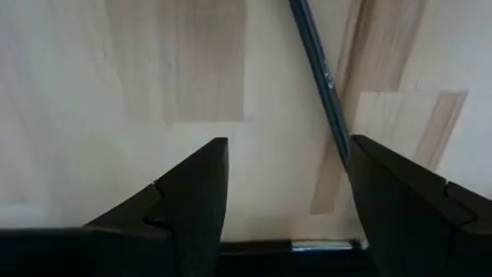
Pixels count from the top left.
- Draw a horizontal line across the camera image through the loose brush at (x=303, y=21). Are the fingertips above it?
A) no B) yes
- A) no
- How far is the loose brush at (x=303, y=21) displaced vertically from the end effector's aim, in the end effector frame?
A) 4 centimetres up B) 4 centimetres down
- A) 4 centimetres up
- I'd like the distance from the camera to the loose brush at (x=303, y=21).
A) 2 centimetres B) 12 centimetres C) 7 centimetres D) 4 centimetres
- B) 12 centimetres
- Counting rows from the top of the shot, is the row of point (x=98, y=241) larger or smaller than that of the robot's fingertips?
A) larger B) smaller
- A) larger
